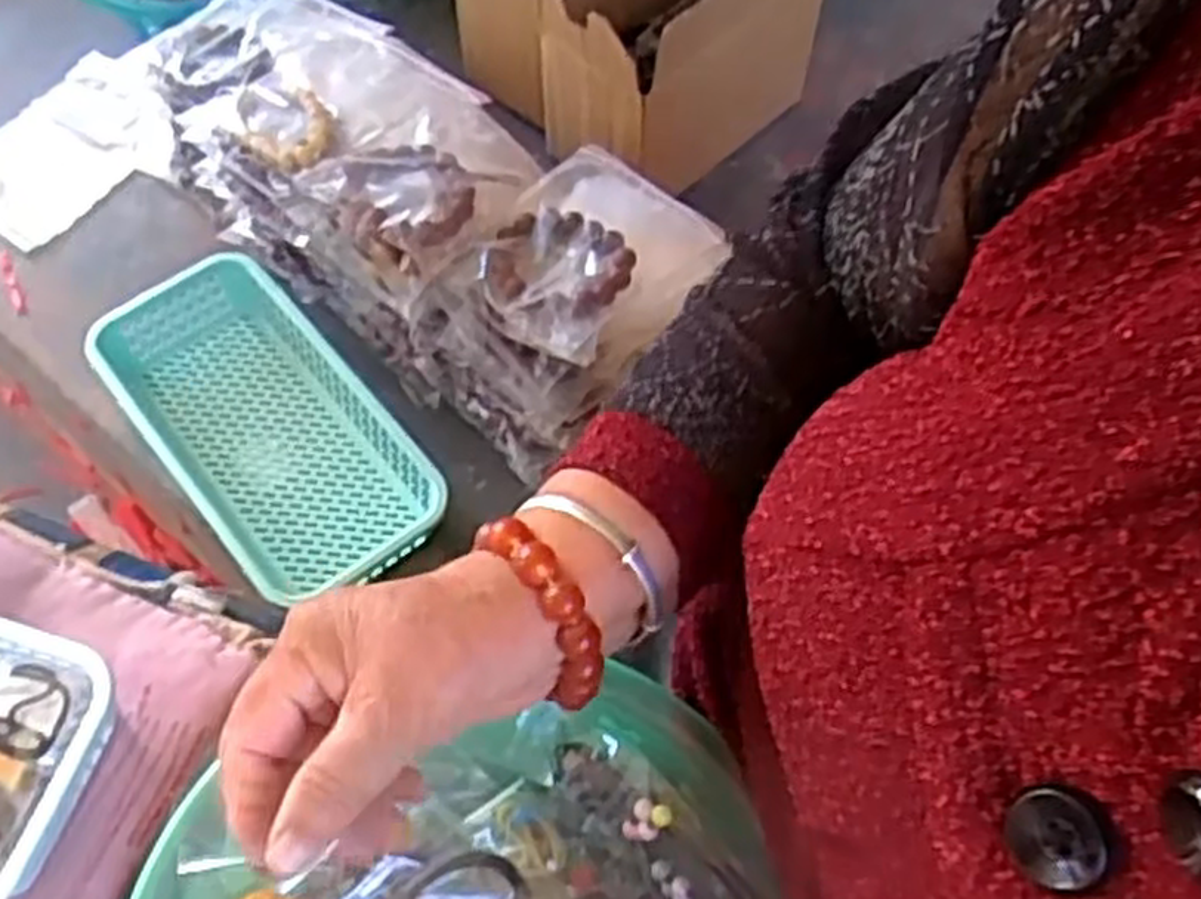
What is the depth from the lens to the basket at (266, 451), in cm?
73.3
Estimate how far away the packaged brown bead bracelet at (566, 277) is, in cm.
65.6
